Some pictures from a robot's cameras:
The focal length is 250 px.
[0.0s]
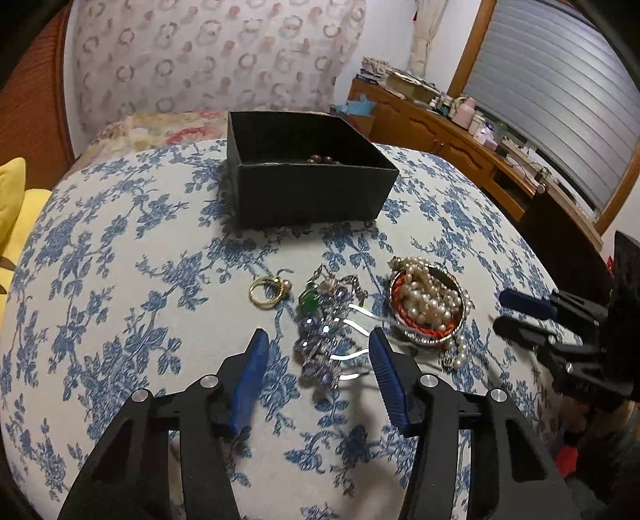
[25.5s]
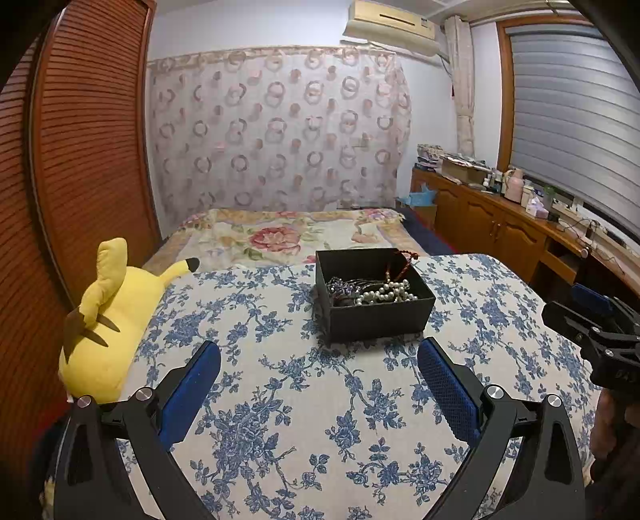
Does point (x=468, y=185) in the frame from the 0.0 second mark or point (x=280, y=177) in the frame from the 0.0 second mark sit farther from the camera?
point (x=468, y=185) in the frame from the 0.0 second mark

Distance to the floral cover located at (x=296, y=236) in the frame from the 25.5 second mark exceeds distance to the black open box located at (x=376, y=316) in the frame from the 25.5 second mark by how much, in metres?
0.948m

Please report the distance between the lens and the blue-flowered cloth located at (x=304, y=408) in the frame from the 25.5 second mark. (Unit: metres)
0.209m

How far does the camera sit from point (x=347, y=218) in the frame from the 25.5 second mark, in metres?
1.430m

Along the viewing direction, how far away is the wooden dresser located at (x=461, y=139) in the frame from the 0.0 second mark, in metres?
1.109m

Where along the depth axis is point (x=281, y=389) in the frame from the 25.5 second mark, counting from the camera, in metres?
0.227m

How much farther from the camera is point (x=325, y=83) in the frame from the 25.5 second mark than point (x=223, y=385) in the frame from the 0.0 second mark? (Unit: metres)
1.546m

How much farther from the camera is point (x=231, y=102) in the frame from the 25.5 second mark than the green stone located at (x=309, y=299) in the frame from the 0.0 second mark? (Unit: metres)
1.431m

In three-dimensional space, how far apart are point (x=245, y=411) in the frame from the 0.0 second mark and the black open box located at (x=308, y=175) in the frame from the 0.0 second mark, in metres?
0.143m

